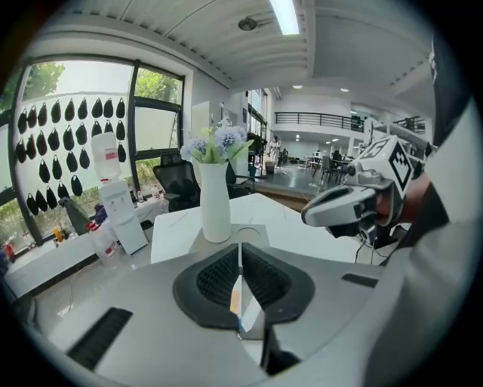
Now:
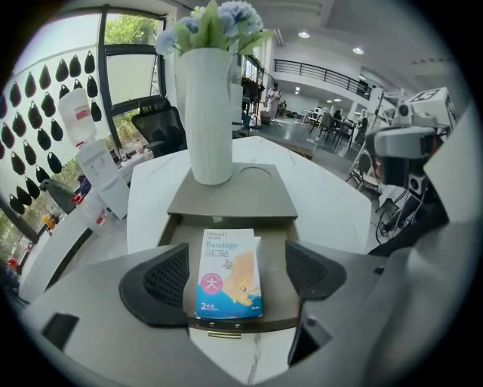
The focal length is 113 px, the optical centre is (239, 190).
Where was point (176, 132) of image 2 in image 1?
[191, 185]
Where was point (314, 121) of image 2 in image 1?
[315, 164]
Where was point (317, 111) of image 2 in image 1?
[317, 155]
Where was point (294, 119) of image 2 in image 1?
[297, 165]
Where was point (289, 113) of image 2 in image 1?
[292, 159]
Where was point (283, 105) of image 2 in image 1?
[285, 152]
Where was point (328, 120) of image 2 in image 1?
[328, 163]
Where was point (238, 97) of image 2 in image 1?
[244, 152]
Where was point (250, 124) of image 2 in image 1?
[256, 174]
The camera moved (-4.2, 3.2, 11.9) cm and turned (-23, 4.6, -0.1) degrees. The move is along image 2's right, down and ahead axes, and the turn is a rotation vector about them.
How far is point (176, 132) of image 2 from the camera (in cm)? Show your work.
Match in image 1: (191, 185)
Lens distortion: too large to triangulate
Estimated depth ≈ 105.3 cm
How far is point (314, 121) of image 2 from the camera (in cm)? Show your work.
Match in image 1: (315, 164)
Lens distortion: too large to triangulate
Estimated depth ≈ 421.7 cm
